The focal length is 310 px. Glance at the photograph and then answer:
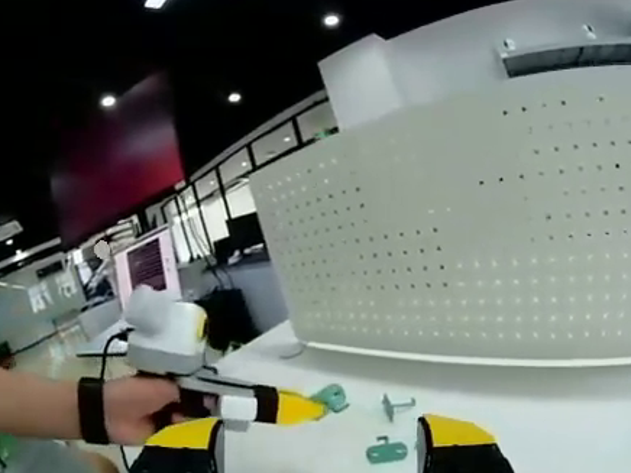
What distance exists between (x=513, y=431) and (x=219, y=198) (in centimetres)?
572.0

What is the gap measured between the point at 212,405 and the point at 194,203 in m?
6.14

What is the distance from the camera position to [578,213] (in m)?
0.26

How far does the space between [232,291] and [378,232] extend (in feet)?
7.96

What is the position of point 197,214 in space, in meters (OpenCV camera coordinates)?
(-2.345, -0.479, 5.803)

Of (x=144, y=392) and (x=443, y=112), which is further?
(x=443, y=112)

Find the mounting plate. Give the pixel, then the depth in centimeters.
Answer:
(387, 452), 25.4 centimeters

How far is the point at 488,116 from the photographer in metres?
0.30

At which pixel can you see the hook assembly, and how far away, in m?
(329,397), 0.258 m

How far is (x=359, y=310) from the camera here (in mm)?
502

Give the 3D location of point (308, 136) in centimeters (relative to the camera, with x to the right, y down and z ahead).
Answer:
(-9.1, -138.3, 406.9)

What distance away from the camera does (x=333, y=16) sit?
2.10 metres

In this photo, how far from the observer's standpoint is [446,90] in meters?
2.37

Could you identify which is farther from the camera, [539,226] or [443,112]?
[443,112]

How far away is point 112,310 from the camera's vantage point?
333.3 centimetres

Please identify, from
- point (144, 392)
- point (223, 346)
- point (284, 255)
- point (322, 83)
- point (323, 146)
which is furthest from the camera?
point (322, 83)

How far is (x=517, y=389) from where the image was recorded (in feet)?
0.94

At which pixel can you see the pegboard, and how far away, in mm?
(489,224), 335 mm

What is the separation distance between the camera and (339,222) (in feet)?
1.60

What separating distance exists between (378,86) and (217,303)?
8.192ft
